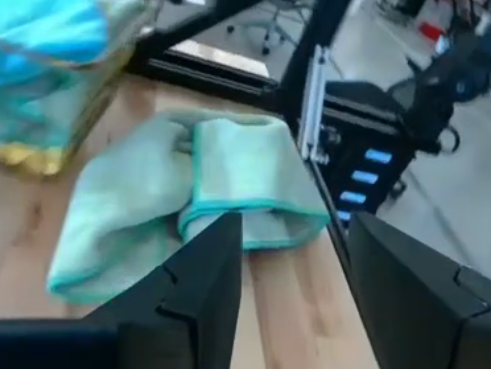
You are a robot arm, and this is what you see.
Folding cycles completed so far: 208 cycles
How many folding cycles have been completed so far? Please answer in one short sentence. A total of 208 cycles have been completed so far.
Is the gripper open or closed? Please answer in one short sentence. The gripper is open.
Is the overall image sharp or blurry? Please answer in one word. Blurry
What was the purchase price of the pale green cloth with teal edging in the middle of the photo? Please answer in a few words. Cannot tell from the photo.
Is the green towel at (194, 181) positioned less than 36 cm from the arm's fingertips? Yep
